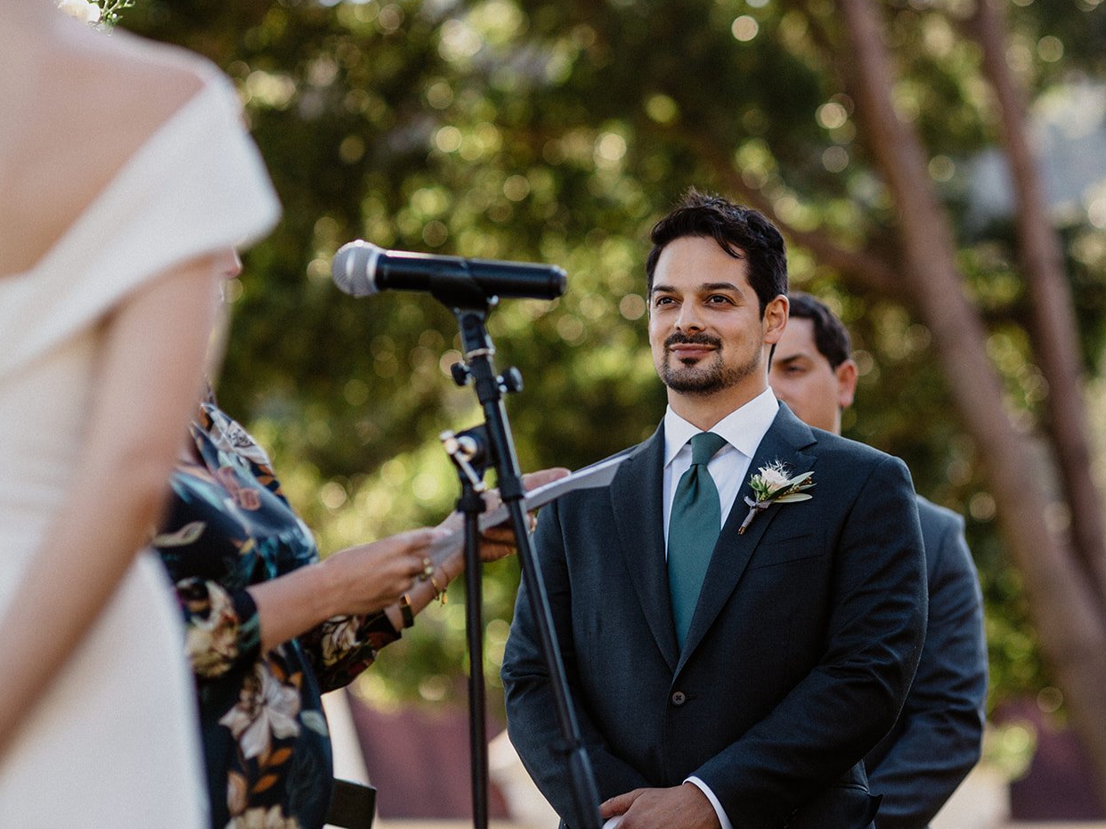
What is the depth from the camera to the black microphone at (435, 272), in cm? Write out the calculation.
Edge pixels: (332, 266), (566, 286)
Actual size across the line of sight ≈ 36.8 cm
Size in the image = √((566 − 332)² + (286 − 266)²) = 235 px
Focal length ≈ 1750 px
Distance = focal length × actual size / size in the image = 1750 × 36.8 / 235 = 274.0 cm
